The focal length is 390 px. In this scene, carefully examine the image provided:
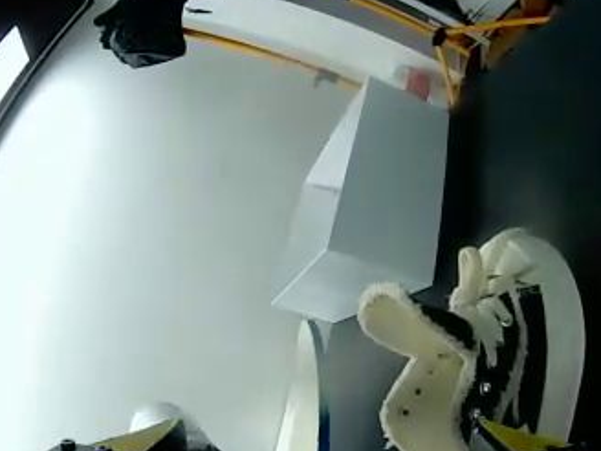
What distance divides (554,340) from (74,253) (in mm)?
1782

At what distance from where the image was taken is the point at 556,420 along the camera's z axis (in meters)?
0.179

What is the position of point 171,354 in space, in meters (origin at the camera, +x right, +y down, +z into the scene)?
(-0.546, 0.516, 1.477)

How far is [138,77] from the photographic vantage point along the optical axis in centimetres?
189.5

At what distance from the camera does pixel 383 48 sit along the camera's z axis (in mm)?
2090

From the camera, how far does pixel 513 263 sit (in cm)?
24.1

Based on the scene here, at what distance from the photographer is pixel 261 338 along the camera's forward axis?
5.156 feet

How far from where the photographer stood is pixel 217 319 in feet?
5.125

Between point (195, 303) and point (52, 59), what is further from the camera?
point (52, 59)

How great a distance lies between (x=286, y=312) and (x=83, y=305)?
0.908 m

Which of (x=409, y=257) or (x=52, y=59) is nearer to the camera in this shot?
(x=409, y=257)

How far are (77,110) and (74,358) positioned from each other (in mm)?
1262

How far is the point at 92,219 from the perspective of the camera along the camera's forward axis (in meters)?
1.596

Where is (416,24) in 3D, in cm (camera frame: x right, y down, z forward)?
(59.4, -112.2, 184.0)

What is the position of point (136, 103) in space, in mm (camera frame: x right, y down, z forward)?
(-857, -664, 1835)

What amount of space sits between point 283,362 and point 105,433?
0.849 metres

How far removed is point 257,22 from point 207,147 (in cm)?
91.2

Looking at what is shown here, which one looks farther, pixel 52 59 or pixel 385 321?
pixel 52 59

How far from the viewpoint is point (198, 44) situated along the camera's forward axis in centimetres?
202.2

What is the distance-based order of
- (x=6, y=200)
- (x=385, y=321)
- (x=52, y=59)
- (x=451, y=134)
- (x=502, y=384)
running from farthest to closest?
(x=52, y=59) > (x=6, y=200) > (x=451, y=134) > (x=385, y=321) > (x=502, y=384)

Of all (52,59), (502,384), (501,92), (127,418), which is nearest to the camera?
(502,384)

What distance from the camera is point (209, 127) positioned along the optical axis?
6.050 feet

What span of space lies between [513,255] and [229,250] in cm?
149.9
